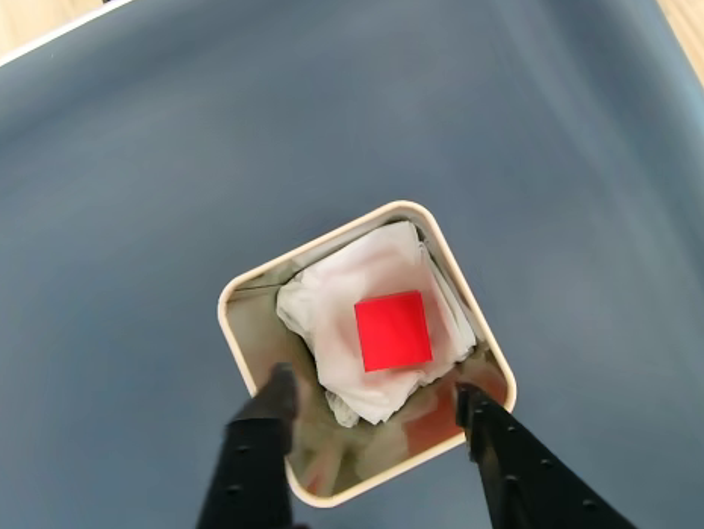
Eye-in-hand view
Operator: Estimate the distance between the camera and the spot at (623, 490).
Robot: 185 mm
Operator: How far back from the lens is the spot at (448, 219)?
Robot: 193 mm
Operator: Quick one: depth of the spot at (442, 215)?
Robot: 192 mm
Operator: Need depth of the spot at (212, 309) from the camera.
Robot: 202 mm
